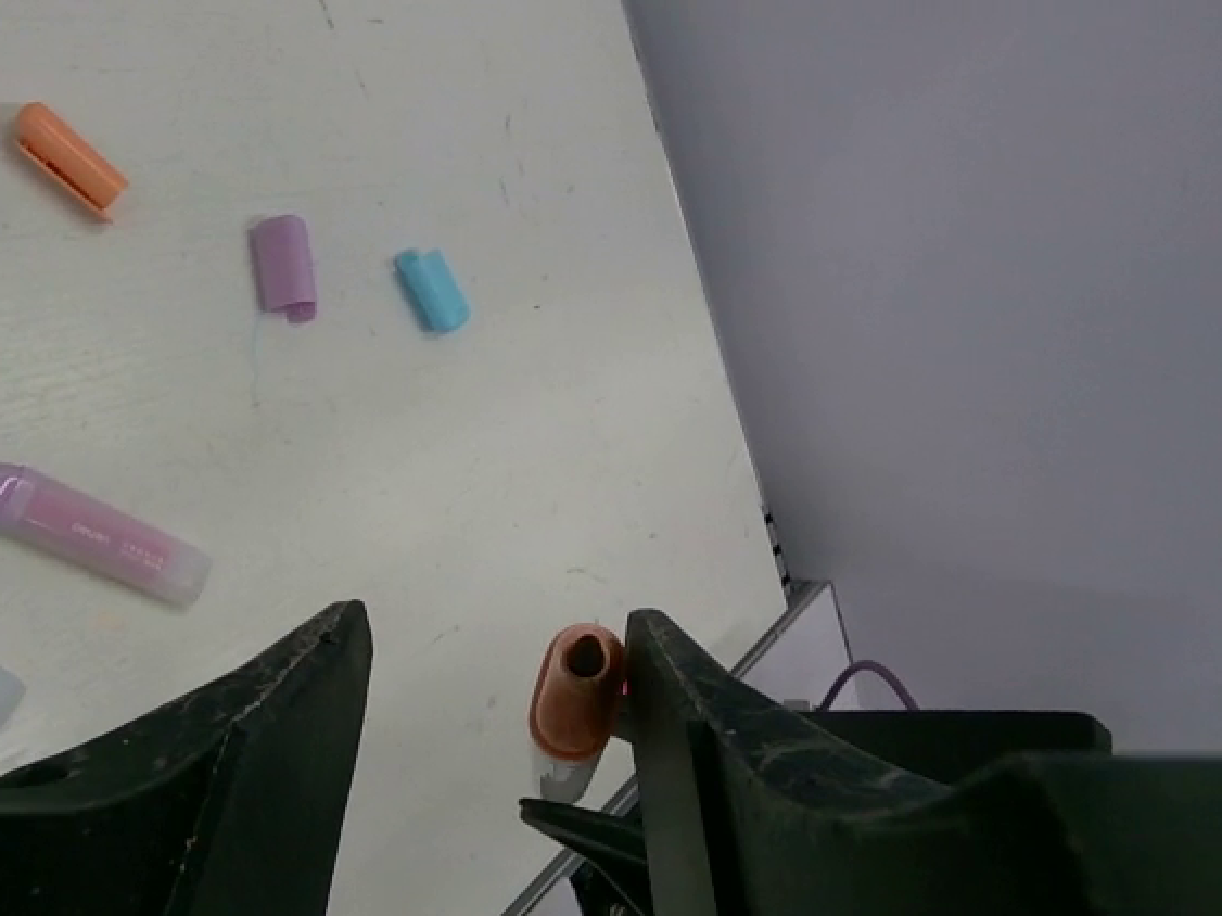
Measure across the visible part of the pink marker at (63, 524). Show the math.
Physical span: about 2.4 cm
Edge pixels: (52, 551), (77, 491)
Span in pixels = sqrt((77 - 52)^2 + (551 - 491)^2) = 65 px
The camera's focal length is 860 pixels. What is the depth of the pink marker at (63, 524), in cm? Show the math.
Depth = focal length * physical span / span in pixels = 860 * 2.4 / 65 = 31.8 cm
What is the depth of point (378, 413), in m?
0.427
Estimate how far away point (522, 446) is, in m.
0.500
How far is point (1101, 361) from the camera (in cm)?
56.6
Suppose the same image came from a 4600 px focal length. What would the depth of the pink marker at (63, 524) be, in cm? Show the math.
Depth = focal length * physical span / span in pixels = 4600 * 2.4 / 65 = 169.8 cm
